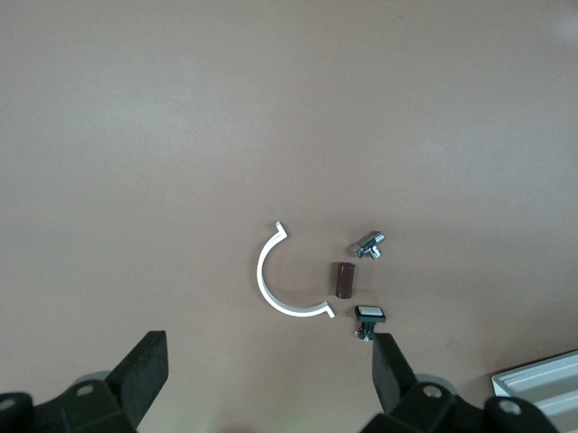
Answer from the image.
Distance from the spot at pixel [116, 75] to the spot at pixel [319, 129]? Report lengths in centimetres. 34.9 cm.
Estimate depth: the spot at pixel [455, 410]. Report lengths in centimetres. 9.9 cm.
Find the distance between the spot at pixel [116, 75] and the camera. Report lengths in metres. 0.576 m.
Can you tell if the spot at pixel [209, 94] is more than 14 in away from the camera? Yep.
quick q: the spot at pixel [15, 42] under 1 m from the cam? Yep.
